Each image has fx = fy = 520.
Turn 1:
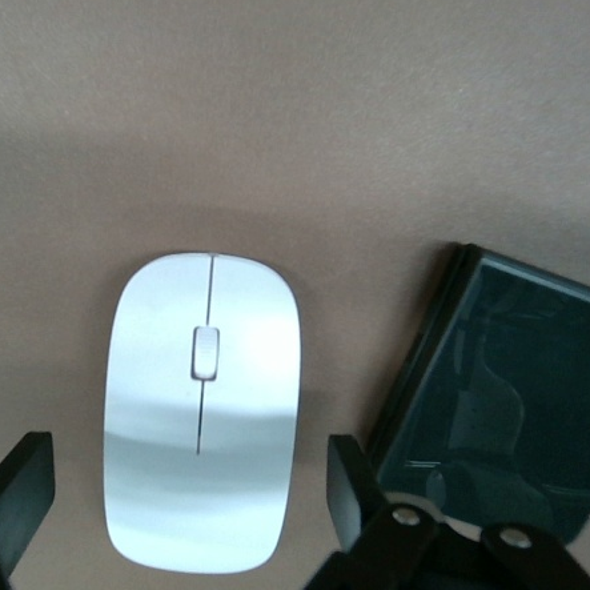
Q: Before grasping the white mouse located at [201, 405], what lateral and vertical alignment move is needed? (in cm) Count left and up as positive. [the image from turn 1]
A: [-0.4, 2.7]
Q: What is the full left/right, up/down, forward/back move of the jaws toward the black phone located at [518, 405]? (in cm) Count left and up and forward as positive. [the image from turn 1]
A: [-10.0, 2.4, -0.6]
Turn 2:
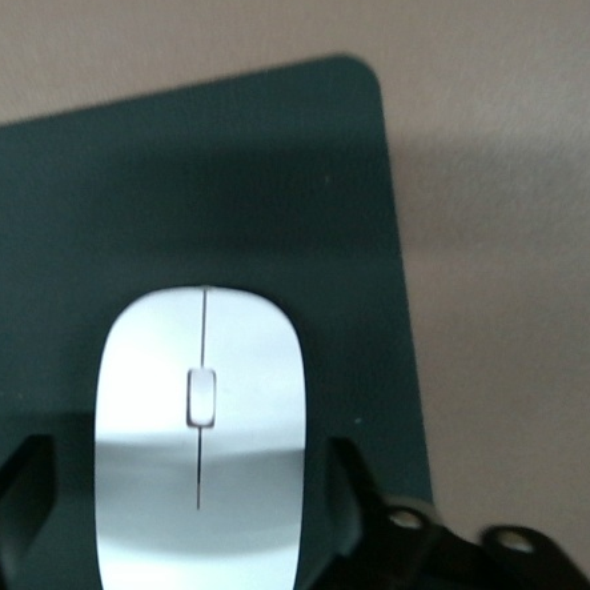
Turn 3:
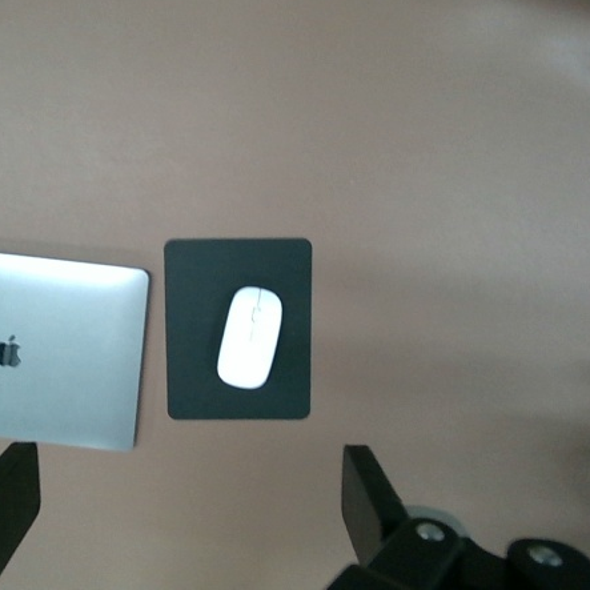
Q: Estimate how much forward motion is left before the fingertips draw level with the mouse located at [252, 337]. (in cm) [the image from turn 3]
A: 39.1
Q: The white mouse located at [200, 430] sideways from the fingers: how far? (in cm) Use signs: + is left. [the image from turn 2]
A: -0.5
